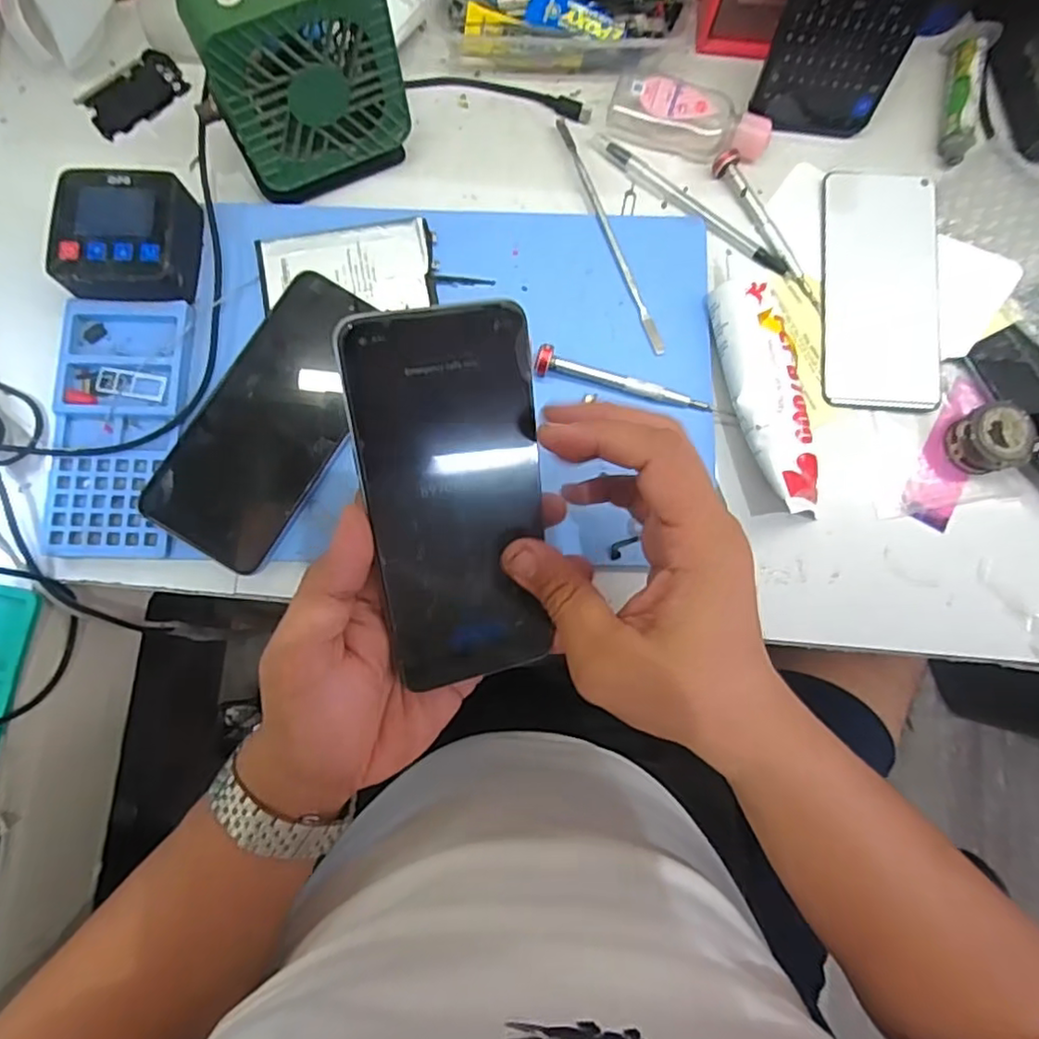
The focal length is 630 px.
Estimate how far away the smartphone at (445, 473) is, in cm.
26.0
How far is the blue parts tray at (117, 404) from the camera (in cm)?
36.5
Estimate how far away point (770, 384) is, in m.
0.346
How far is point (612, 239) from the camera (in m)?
0.393
